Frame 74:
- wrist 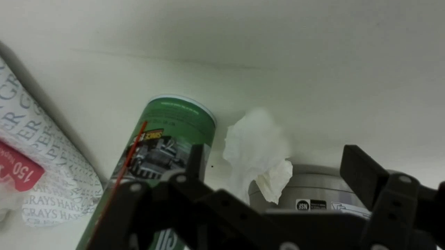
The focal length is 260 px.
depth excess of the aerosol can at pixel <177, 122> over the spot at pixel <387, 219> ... 10.8 cm
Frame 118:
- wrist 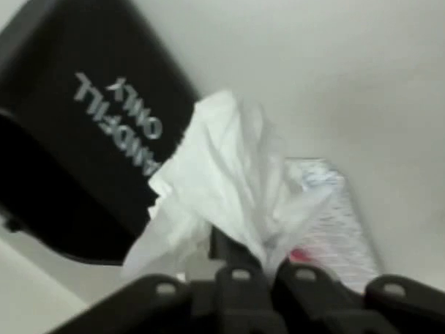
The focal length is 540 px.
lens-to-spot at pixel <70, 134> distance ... 34.0 cm
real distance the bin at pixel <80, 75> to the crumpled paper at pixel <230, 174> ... 24.1 cm
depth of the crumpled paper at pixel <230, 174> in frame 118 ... 15.5 cm
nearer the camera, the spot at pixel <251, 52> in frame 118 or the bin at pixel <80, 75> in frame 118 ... The bin at pixel <80, 75> in frame 118
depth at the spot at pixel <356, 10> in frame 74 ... 12.3 cm
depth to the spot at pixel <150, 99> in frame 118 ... 41.9 cm
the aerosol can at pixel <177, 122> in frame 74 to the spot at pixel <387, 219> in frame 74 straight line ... 14.3 cm
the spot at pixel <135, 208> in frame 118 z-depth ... 37.4 cm
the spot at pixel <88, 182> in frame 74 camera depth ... 32.8 cm
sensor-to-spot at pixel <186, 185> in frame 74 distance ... 11.1 cm
